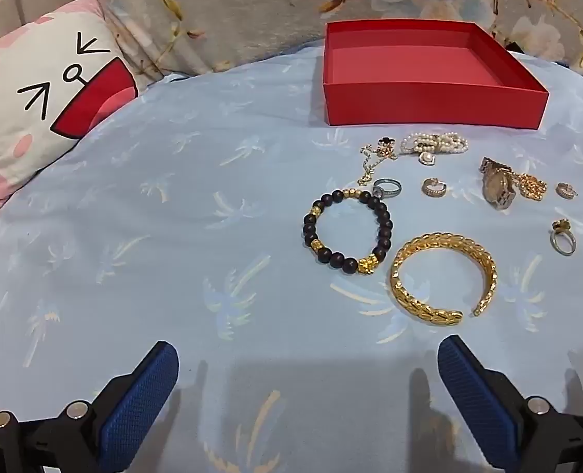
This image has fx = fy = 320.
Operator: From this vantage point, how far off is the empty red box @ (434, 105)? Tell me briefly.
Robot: Close to 269 millimetres.
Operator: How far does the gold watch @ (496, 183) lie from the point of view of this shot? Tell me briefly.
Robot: 187 millimetres.
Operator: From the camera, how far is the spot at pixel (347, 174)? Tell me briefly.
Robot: Approximately 238 millimetres.
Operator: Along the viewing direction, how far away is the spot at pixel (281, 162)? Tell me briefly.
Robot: Around 266 millimetres.
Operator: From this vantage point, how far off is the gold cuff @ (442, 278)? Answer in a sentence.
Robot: I'd say 155 millimetres.
